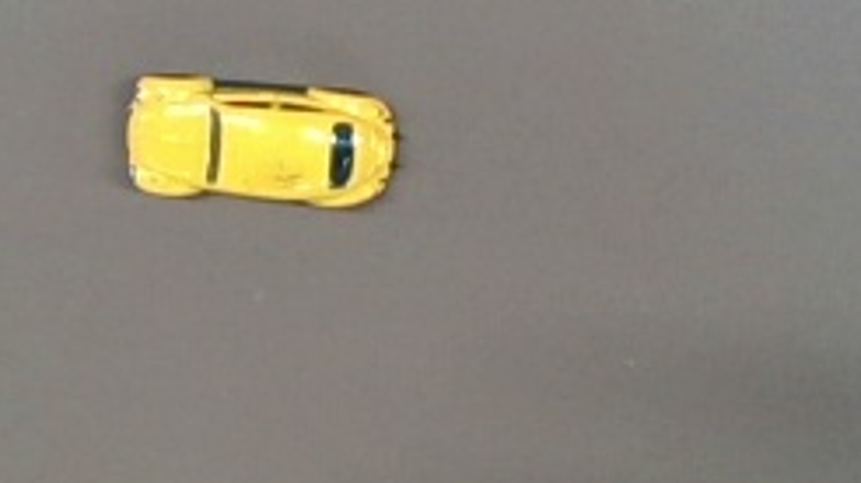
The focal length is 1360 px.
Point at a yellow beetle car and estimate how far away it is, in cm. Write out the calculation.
Position in the image: (309, 145)
Edges: (127, 131), (392, 149)
Size in the image = sqrt((392 - 127)^2 + (149 - 131)^2) = 266 px
True size: about 10.5 cm
Distance from the camera = focal length * true size / size in the image = 1360 * 10.5 / 266 = 53.7 cm
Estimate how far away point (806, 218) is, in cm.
55.2
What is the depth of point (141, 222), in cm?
56.5
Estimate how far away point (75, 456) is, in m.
0.581
